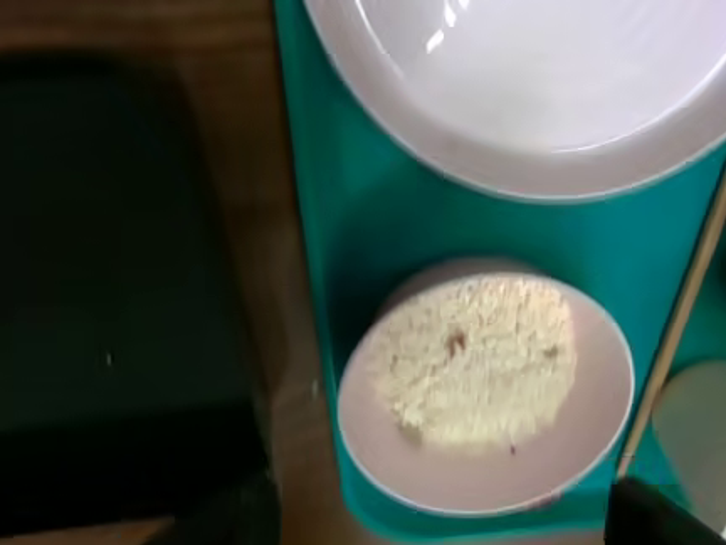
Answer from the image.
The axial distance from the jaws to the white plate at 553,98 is 14.8 centimeters.
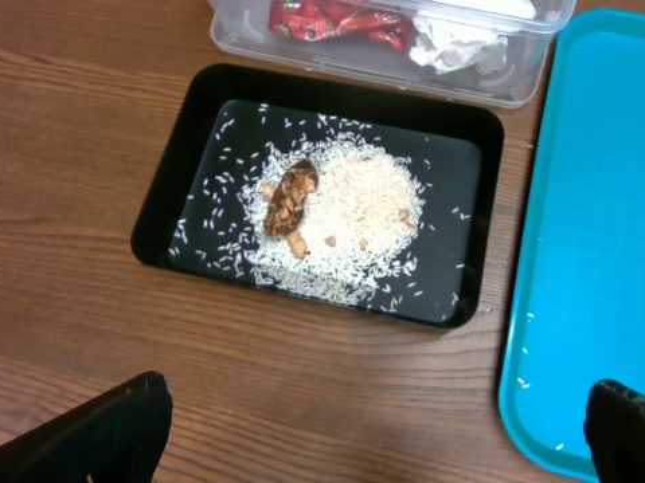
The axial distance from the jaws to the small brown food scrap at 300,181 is 28.1 centimeters.
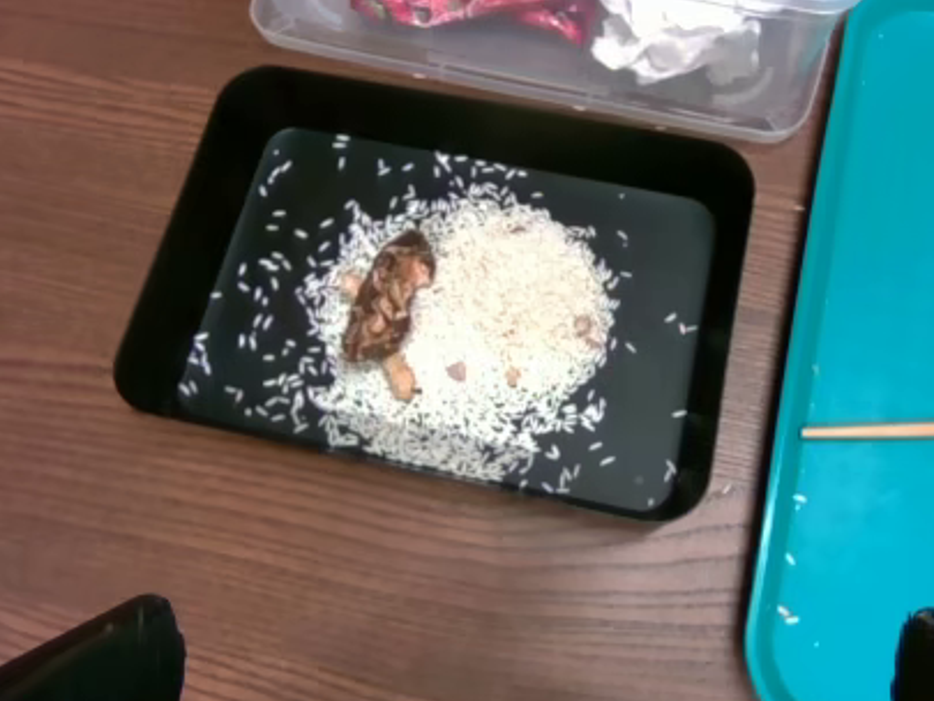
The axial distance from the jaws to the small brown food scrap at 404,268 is 28.2 centimeters.
